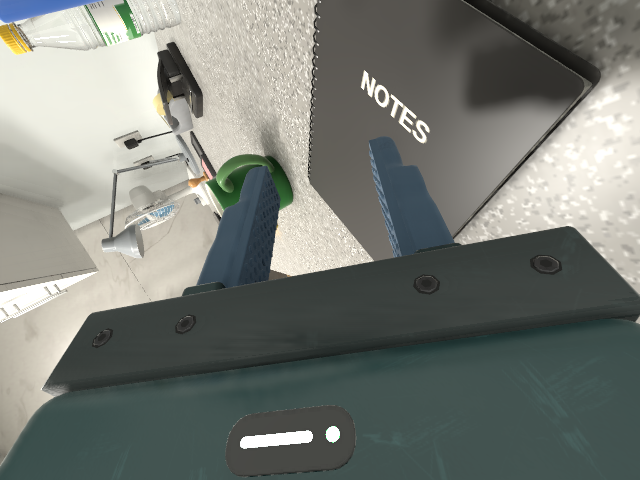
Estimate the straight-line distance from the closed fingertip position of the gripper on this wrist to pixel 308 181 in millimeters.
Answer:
224

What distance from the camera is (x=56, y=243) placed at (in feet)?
3.94

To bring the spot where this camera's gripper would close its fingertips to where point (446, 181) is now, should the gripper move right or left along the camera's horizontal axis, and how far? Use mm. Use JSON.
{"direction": "right", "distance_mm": 68}

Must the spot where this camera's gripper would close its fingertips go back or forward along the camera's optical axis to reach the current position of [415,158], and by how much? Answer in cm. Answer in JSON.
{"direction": "forward", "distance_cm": 3.4}

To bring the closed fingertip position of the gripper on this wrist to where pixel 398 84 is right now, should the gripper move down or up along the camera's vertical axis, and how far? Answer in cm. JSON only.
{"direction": "up", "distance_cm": 5.0}

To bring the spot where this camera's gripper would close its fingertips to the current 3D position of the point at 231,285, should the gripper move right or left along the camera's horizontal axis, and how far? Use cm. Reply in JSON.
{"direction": "left", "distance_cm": 2.7}

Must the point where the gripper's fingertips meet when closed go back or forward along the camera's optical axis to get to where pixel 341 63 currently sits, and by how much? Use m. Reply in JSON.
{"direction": "forward", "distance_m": 0.048}

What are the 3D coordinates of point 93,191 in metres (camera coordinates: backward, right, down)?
(-1.455, -1.045, -0.224)

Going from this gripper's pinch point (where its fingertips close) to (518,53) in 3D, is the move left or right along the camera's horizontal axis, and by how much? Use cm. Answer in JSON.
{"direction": "right", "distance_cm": 7.0}

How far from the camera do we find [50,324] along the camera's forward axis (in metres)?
1.88

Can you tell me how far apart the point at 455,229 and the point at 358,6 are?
13.1 cm

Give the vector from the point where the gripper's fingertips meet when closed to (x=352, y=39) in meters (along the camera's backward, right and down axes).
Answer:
(-0.029, 0.018, -0.081)

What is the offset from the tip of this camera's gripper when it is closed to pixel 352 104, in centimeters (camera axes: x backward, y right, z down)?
(-5.9, 2.1, -5.7)

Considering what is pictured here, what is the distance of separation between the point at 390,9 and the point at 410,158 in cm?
7.4

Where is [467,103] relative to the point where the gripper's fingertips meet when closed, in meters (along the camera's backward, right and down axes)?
(0.010, 0.064, -0.028)

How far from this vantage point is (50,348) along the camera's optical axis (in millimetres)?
1873

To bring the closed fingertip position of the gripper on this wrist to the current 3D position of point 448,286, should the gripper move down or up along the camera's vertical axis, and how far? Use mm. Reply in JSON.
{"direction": "down", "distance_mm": 41}

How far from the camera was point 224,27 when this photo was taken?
1.156 feet

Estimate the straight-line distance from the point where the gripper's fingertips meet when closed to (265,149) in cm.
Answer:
32.0

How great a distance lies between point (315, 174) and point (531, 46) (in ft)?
0.72
